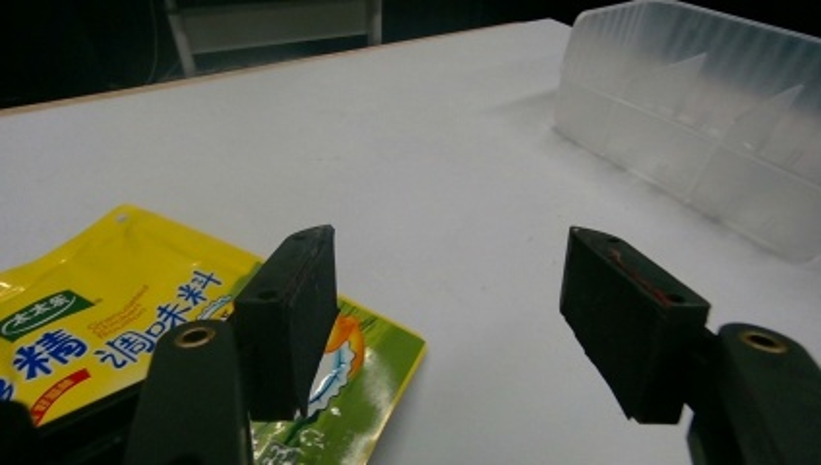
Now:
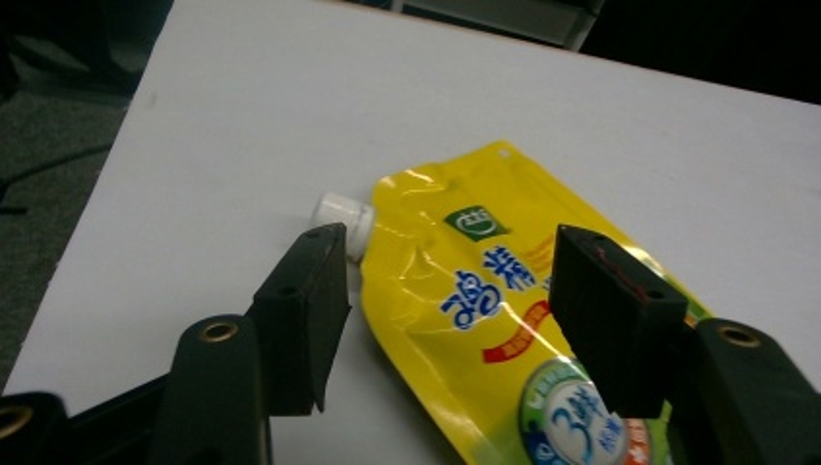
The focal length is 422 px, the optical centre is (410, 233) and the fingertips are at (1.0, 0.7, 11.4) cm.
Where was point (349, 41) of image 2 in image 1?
out of view
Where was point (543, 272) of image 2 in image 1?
[115, 333]
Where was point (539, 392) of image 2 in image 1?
out of view
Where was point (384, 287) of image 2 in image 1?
out of view
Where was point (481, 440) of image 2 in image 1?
out of view
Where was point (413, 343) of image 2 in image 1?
out of view
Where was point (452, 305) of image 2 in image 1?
out of view
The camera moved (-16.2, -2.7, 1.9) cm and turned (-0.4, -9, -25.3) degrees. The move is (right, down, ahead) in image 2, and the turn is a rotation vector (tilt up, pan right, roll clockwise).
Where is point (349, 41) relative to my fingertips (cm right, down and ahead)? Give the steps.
Same point in image 1: out of view, so can't triangulate
Depth ≈ 30.8 cm
Right of the camera = (x − centre x) × depth / focal length = (349 − 410) × 30.8 / 422 = -4.5 cm
Down from the camera = (y − centre y) × depth / focal length = (41 − 233) × 30.8 / 422 = -14.0 cm
Offset = (right, down, depth) − fingertips = (-4.5, -14.0, 30.8) − (1.0, 0.7, 11.4) = (-5.5, -14.7, 19.4) cm
Between the fingers? no
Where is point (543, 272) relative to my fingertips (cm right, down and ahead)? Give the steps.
Same point in image 1: (115, 333)
Lens distortion: small
With the camera's turn undone = (115, 333) rotated by (0.4, 9, 25.3) degrees = (191, 211)
Parallax in x = 191 − 543 = -352 px
Pixels from centre = 191 − 410 = -219 px
Depth = (focal length × move right − pixels from centre × move ahead) / parallax = (422 × (-16.2) − (-219) × 1.9) / (-352) = (-6836.4 − (-416.1)) / (-352) = -6420.3 / (-352) = 18.2 cm
Right of the camera = (x − centre x) × depth / focal length = (543 − 410) × 18.2 / 422 = 5.7 cm
Down from the camera = (y − centre y) × depth / focal length = (272 − 233) × 18.2 / 422 = 1.7 cm
Offset = (right, down, depth) − fingertips = (5.7, 1.7, 18.2) − (1.0, 0.7, 11.4) = (4.7, 1.0, 6.8) cm
Between the fingers? no
